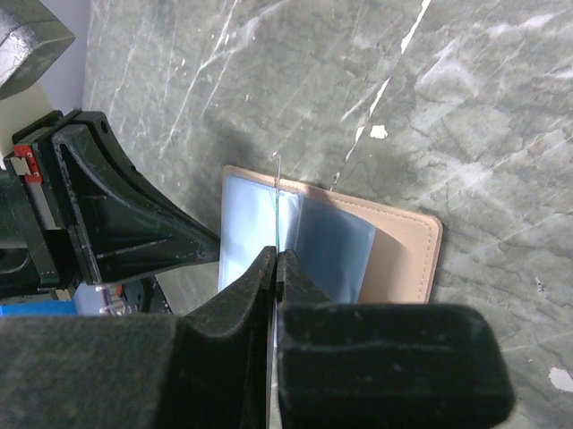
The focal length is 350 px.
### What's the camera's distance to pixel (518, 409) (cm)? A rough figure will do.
12 centimetres or so.

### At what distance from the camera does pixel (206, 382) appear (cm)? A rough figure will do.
I'd say 4 centimetres.

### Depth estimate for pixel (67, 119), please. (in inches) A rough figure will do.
8 inches.

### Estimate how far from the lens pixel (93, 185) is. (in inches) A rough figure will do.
Roughly 8 inches from the viewpoint.

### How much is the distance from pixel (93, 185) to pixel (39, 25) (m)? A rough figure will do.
~0.08 metres

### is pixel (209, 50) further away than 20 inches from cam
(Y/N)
N

